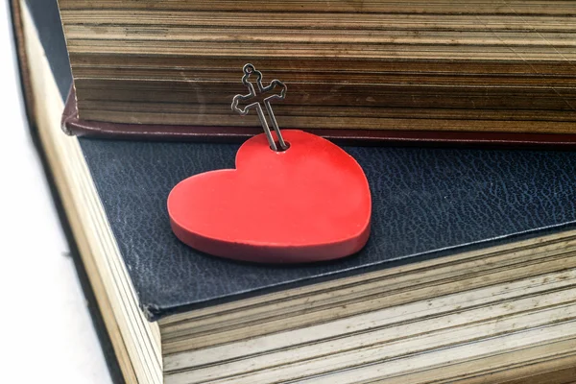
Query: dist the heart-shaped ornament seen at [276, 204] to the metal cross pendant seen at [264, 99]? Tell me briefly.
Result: Roughly 3.4 cm in a straight line.
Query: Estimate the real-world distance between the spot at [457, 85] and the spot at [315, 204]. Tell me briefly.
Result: I get 5.7 cm.
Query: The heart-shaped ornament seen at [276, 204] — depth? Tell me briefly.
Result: 28.4 cm or so.
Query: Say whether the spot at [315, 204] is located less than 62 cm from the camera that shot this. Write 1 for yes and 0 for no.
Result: 1
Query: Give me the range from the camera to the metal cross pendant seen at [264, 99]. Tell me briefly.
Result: That's 30.1 cm.
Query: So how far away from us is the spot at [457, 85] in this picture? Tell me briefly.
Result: 30.7 cm or so.
